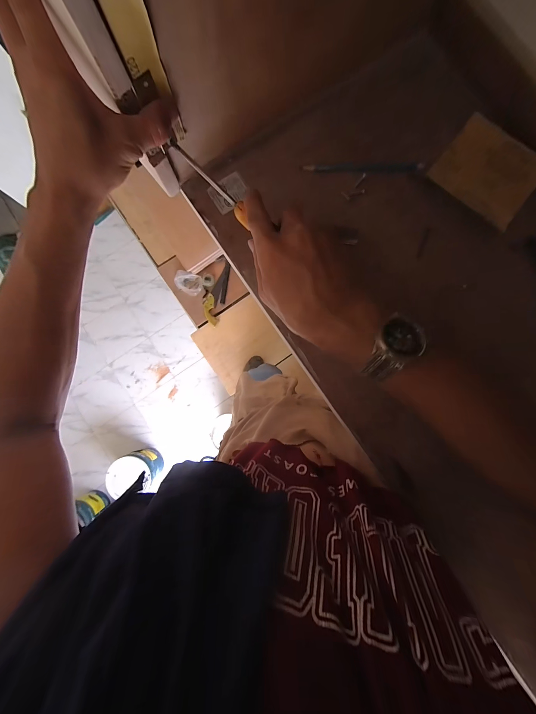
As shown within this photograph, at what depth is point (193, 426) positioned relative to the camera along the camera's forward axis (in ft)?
6.25

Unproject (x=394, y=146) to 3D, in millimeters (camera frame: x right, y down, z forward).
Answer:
(158, -264, 328)

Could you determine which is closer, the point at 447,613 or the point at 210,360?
the point at 447,613

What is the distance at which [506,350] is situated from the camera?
0.31 metres

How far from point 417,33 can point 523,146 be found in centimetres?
19.3

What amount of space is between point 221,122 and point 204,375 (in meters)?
1.71

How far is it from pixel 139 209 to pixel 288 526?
1.48 metres

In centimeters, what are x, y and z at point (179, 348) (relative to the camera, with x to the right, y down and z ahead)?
(-64.9, -6.5, 192.3)

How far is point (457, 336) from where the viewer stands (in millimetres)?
304

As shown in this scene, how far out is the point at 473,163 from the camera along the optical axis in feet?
1.05

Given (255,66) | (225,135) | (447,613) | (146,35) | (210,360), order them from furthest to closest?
(210,360) > (225,135) > (255,66) > (146,35) > (447,613)

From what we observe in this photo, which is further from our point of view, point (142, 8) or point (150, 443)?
point (150, 443)

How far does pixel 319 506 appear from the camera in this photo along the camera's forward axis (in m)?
0.23

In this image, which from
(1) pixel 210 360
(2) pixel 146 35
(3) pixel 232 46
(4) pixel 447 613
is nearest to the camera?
(4) pixel 447 613

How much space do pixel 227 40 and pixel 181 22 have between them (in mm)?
44

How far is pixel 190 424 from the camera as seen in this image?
190.7 cm

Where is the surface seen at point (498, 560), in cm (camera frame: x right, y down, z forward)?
(23.4, 20.7, 26.7)

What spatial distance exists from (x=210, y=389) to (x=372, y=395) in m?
1.67

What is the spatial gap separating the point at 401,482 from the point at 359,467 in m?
0.04

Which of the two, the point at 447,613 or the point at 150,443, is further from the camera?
the point at 150,443

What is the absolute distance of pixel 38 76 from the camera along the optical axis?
193mm

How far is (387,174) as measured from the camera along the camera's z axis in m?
0.33

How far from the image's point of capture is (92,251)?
6.462ft
